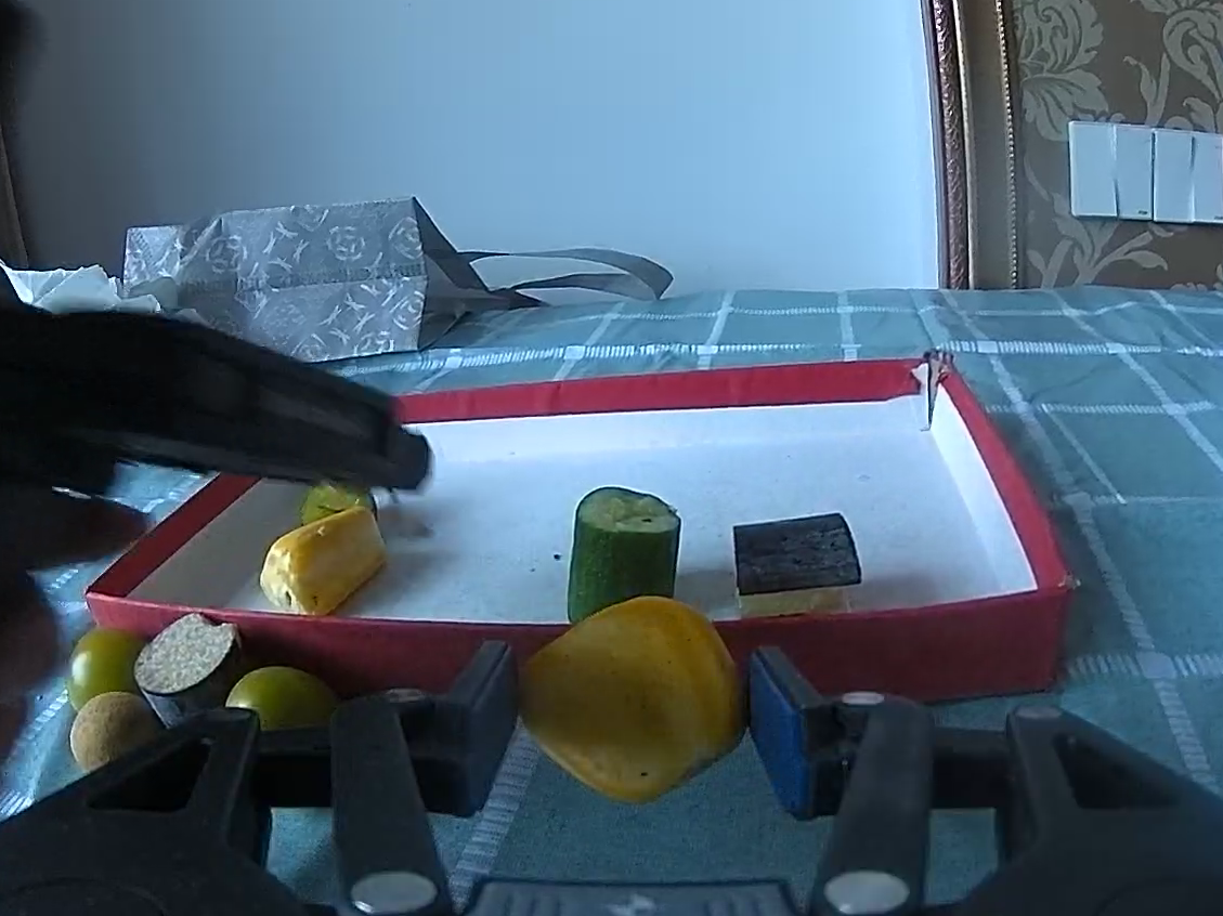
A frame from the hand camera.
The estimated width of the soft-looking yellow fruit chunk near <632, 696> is 0.037 m.
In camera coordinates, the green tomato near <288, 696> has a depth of 0.189 m.
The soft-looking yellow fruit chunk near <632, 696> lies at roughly 0.134 m from the camera.
